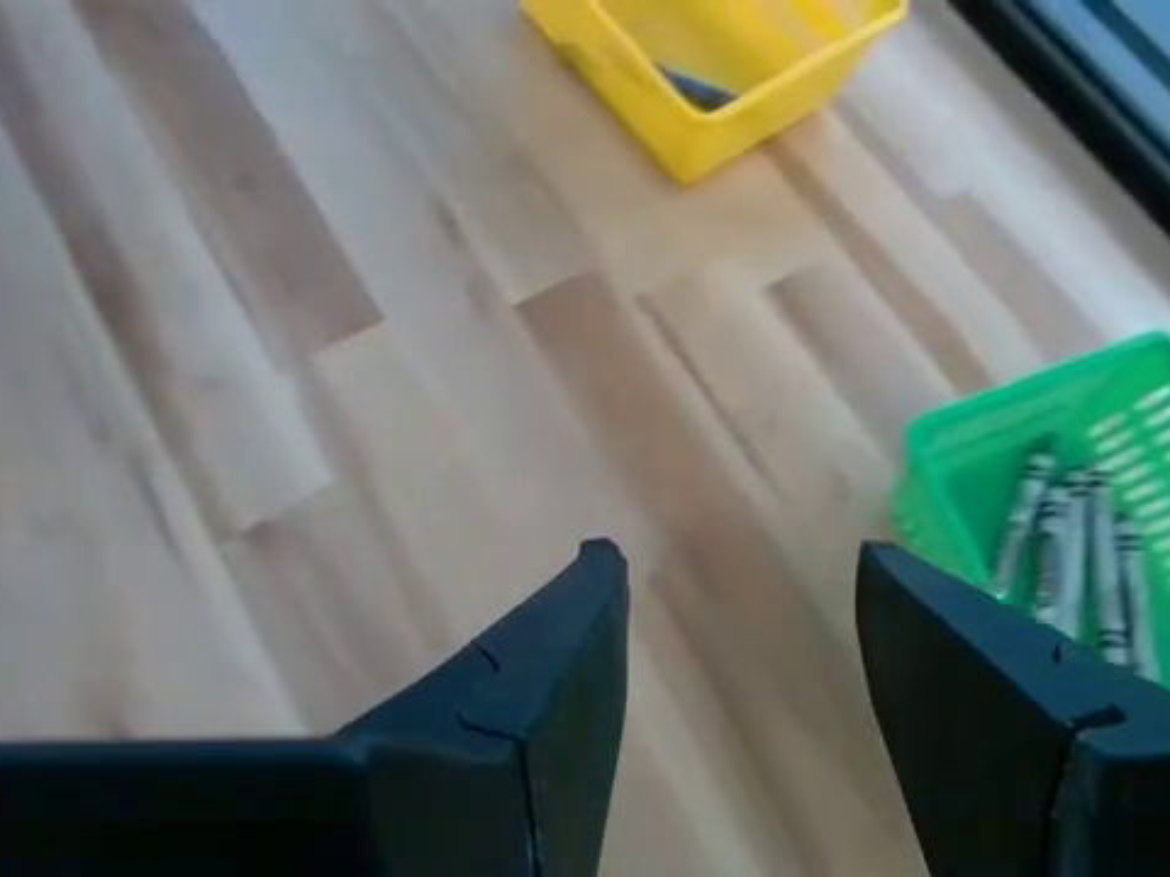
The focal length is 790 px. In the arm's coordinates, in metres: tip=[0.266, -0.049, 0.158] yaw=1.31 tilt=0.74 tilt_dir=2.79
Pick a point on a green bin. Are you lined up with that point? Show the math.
Green bin: pixel (1154, 537)
Spot straight below the gripper: (670, 679)
Error right in the picture ≈ 0.184 m
Error up in the picture ≈ 0.052 m
Picture right, in the arm's axes = (cos(yaw), sin(yaw)) = (cos(1.31), sin(1.31)) = (0.258, 0.966)
Picture up, in the arm's axes = (-sin(yaw), cos(yaw)) = (-0.966, 0.258)
Move = error right × picture right + error up × picture up = 0.184 × (0.258, 0.966) + 0.052 × (-0.966, 0.258) = (-0.003, 0.191) m
Target = tip + move = (0.266, -0.049) + (-0.003, 0.191) = (0.263, 0.142) m
Distance to move = √((-0.003)² + 0.191²) = 0.191 m
Lined up (within 0.02 m)? 0.191 ≥ 0.02, so no
